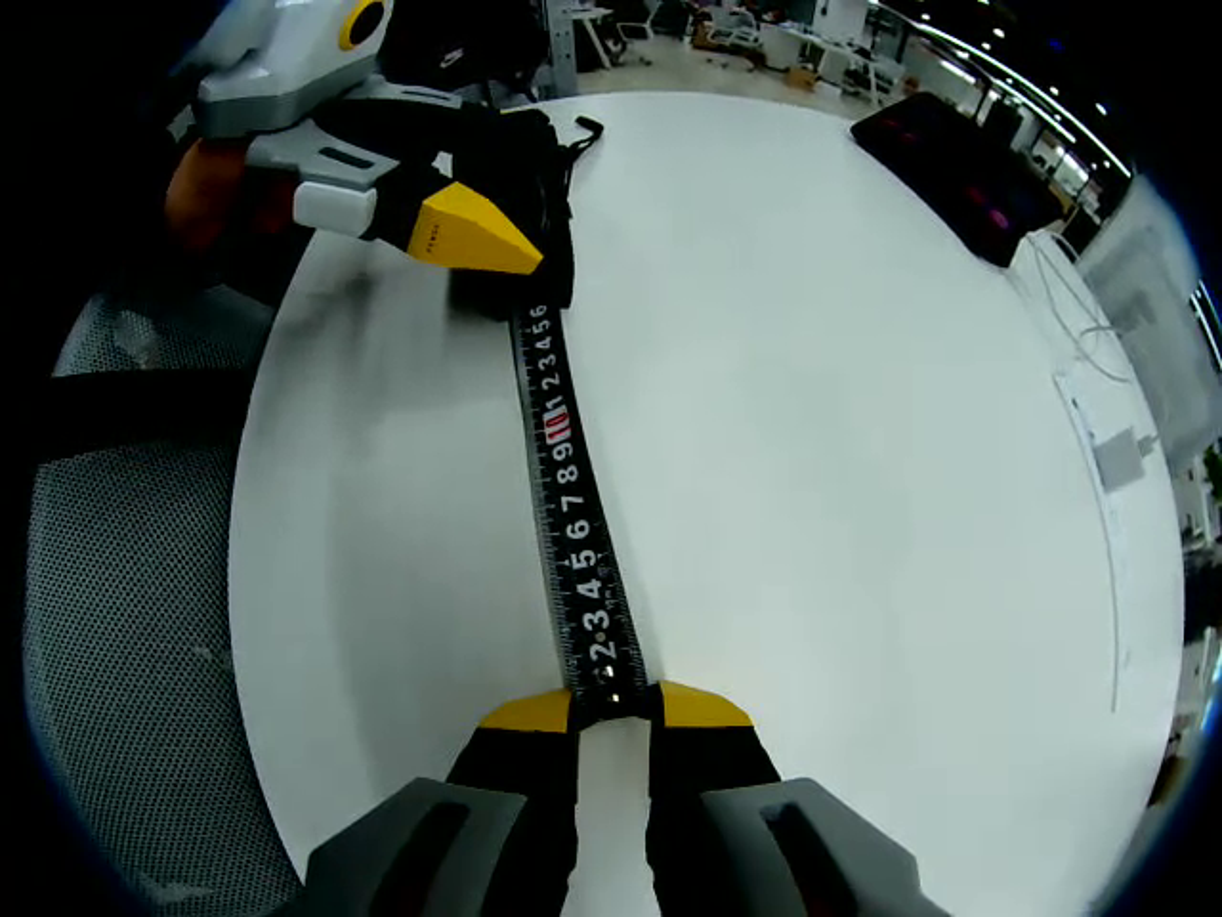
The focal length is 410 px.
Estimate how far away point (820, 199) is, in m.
0.209
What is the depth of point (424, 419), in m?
0.159
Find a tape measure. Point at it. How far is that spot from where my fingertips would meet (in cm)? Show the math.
Where the fingertips would meet: at (625, 673), depth ~ 12.5 cm
Tape measure: at (596, 635), depth ~ 11.4 cm
Ahead = object depth - fingertip depth = 11.4 - 12.5 = -1.1 cm
Right of the fingertips ~ -0.9 cm
Down from the fingertips ~ -1.9 cm
Straight-line distance = sqrt(ahead**2 + right**2 + down**2) = sqrt((-1.1)**2 + (-0.9)**2 + (-1.9)**2) = 2.4 cm
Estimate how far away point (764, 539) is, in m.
0.139
